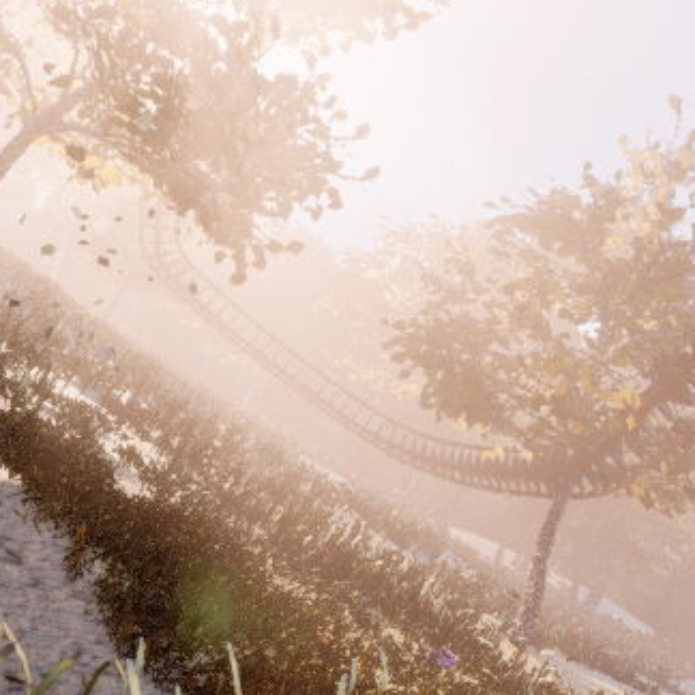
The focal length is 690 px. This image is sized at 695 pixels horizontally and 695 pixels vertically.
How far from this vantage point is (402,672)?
13.0 metres

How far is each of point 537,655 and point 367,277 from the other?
149ft

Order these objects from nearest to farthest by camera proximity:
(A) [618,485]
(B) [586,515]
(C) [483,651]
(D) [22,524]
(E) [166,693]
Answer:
(E) [166,693], (D) [22,524], (C) [483,651], (A) [618,485], (B) [586,515]

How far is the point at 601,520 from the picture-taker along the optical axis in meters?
69.8

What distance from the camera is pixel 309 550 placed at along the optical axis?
1777 centimetres

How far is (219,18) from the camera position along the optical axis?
1325 centimetres

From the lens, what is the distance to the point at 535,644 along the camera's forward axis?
29.4 m

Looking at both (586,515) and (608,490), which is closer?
(608,490)

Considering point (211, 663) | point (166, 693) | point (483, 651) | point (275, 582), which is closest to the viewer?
point (166, 693)

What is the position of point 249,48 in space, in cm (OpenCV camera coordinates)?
(-193, -569, 1337)

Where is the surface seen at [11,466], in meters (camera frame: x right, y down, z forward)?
(-4.82, 1.72, 9.32)

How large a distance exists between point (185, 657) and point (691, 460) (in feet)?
74.2

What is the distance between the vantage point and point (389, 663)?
13.3 metres

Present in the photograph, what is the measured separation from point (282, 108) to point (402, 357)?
14.6m

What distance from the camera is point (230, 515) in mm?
16584

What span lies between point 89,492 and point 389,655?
737cm

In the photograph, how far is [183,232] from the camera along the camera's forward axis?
1988 inches

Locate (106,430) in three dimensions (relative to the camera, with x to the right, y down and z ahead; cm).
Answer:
(-639, 220, 1743)

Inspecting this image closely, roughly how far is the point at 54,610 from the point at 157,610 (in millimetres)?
1653

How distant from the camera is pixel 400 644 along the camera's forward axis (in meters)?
16.5

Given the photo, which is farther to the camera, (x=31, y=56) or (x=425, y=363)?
(x=31, y=56)

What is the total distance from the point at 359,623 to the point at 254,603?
5.39 metres

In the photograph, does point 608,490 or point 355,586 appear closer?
point 355,586
